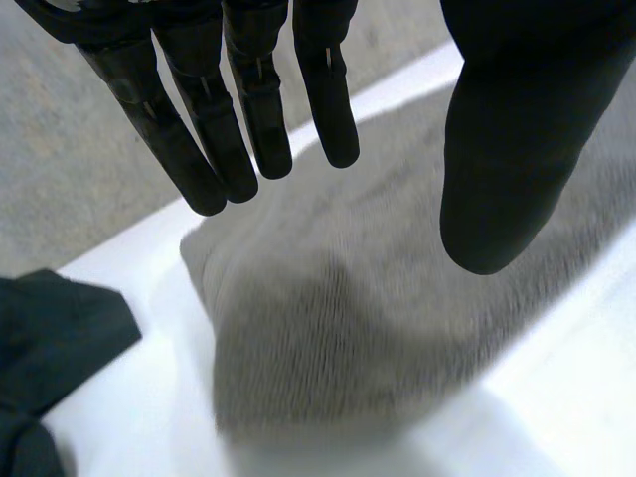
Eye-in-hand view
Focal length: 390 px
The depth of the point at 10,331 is 27 cm.
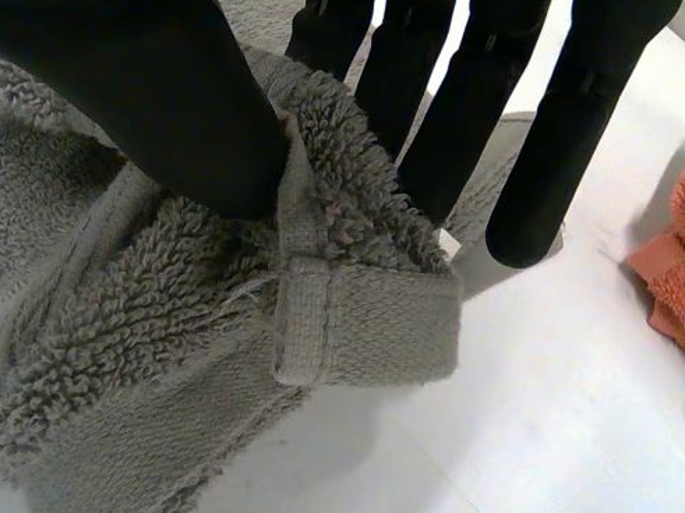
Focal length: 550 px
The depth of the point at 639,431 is 22 cm.
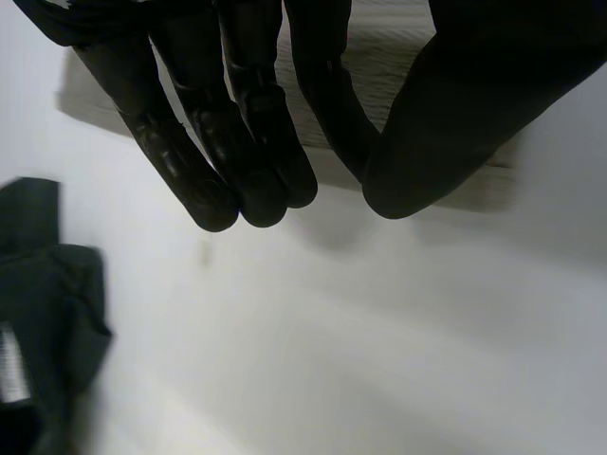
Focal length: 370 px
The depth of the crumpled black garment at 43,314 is 30 cm.
